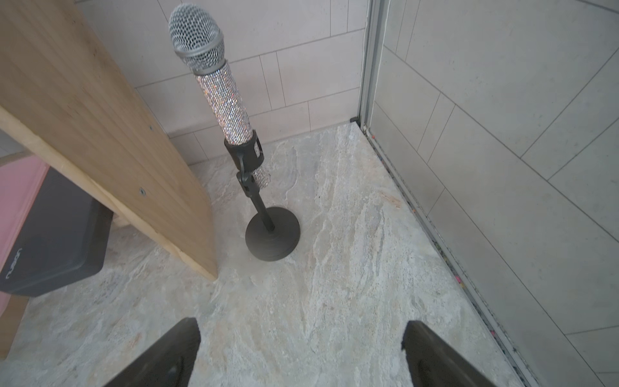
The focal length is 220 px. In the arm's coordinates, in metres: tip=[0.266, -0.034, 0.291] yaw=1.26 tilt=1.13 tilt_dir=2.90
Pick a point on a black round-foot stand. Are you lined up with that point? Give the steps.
Black round-foot stand: pixel (269, 246)
Spot straight below the gripper: (329, 368)
Gap right in the image ≈ -0.101 m
Gap up in the image ≈ 0.178 m
Image right, in the arm's axes = (cos(yaw), sin(yaw)) = (cos(1.26), sin(1.26)) = (0.306, 0.952)
Image up, in the arm's axes = (-sin(yaw), cos(yaw)) = (-0.952, 0.306)
Move = gap right * image right + gap up * image up = -0.101 * (0.306, 0.952) + 0.178 * (-0.952, 0.306) = (-0.200, -0.042) m
New position = tip + move = (0.266, -0.034) + (-0.200, -0.042) = (0.066, -0.076) m
Distance to move = sqrt((-0.200)^2 + (-0.042)^2) = 0.204 m
Lined up (within 0.02 m)? 0.204 >= 0.02, so no
